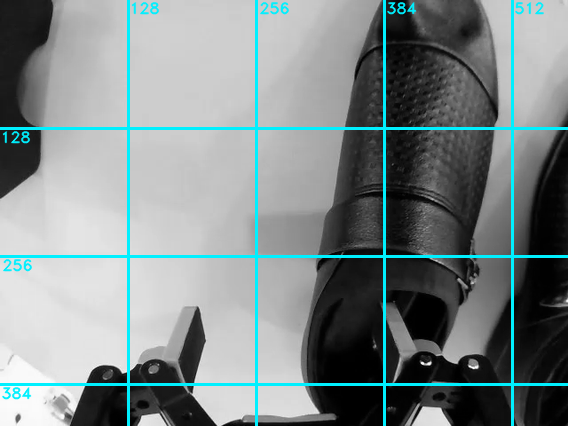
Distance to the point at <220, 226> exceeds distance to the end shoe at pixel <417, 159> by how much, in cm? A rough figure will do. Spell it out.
Ten centimetres
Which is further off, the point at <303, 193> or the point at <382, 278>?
The point at <303, 193>
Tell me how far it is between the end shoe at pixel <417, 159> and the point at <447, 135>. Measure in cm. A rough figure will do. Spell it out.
Two centimetres
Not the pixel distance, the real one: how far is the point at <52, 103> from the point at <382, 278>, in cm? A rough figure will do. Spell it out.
Twenty-eight centimetres
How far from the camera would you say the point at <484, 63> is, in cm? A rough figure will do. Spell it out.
Thirteen centimetres
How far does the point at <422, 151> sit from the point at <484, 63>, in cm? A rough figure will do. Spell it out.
Seven centimetres
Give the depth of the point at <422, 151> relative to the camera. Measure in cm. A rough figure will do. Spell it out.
Twelve centimetres
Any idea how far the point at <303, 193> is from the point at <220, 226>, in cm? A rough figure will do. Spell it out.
Six centimetres
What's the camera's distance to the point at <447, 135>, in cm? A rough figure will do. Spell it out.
Twelve centimetres
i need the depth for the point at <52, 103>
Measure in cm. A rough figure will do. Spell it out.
Twenty-one centimetres
